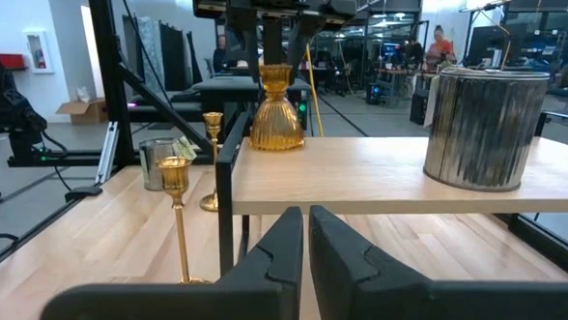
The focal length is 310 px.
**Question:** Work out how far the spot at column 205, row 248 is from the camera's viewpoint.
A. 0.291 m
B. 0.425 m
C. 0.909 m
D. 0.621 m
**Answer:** B

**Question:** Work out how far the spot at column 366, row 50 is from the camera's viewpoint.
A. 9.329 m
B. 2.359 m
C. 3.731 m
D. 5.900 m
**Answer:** C

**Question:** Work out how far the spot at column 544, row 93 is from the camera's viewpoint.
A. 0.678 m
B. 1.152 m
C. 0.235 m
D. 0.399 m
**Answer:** C

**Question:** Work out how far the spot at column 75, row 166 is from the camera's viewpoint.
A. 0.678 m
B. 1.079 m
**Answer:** A

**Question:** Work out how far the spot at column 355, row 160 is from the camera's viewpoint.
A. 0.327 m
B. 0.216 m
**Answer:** A

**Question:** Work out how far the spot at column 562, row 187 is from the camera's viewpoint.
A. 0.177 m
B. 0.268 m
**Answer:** B

